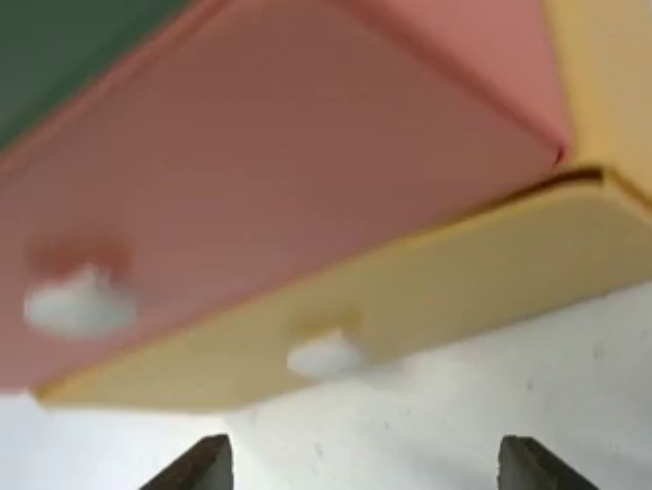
The yellow bottom drawer near (x=464, y=277): more than 300 mm from the lens or not? (yes/no) No
What's the depth of the orange drawer near (x=259, y=144) in this frame? 125 mm
Which sits closer to the camera, the surface at (x=624, y=365) or the surface at (x=544, y=245), in this frame? The surface at (x=544, y=245)
Please determine whether the surface at (x=538, y=372) is closer to the camera than the surface at (x=499, y=240). (yes/no) No
Please report the distance between the lens and the surface at (x=577, y=263). 179 mm
What's the z-distance of the surface at (x=302, y=228) from the camera? 153 mm
Is the surface at (x=331, y=21) less than 210 mm out from the lens? (yes/no) Yes
